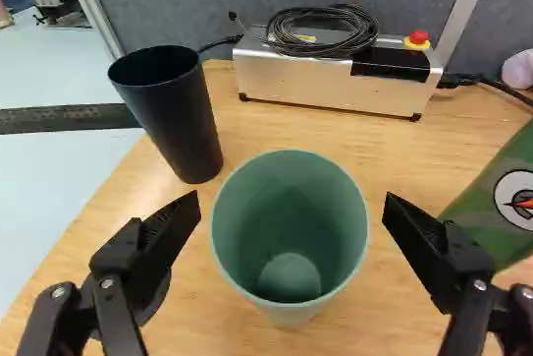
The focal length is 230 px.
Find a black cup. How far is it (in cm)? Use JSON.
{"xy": [176, 115], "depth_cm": 24.1}
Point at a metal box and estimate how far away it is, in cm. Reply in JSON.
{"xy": [334, 80], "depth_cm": 40.4}
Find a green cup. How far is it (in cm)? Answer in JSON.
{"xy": [289, 228], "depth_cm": 22.5}
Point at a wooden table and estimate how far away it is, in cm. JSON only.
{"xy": [344, 335], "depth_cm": 22.0}
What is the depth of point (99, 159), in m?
1.26
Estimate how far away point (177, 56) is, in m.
0.27
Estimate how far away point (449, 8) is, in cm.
48.6
